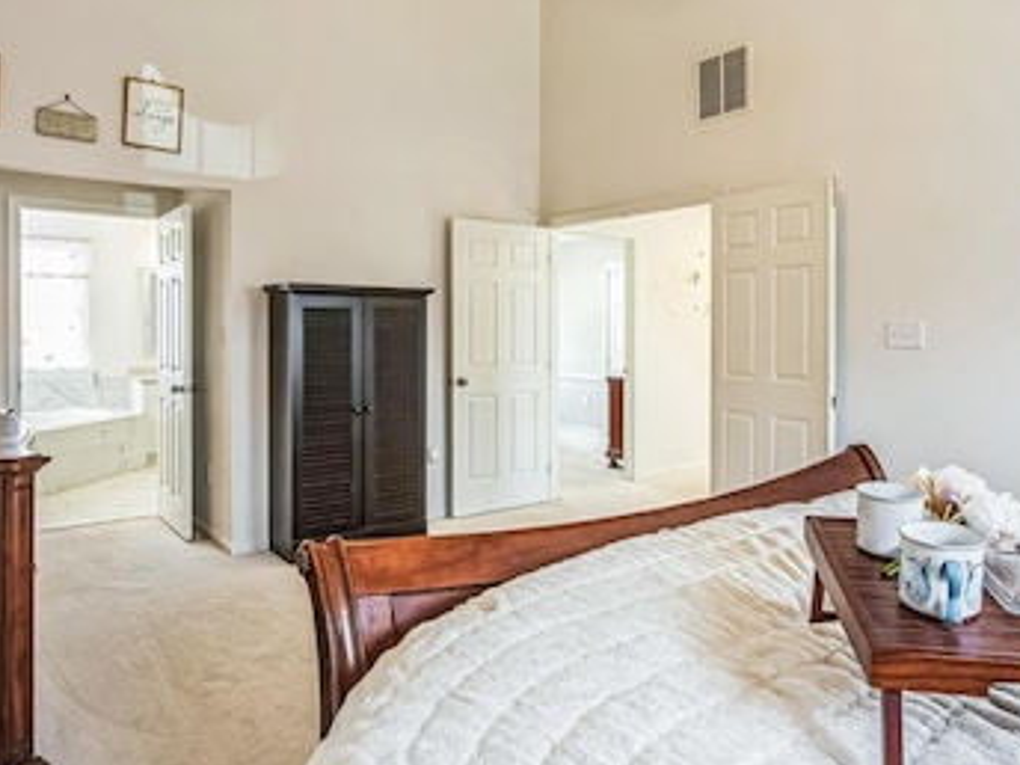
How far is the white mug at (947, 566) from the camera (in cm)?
104.1
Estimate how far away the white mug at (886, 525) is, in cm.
130.4
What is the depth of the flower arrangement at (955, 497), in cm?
133.0
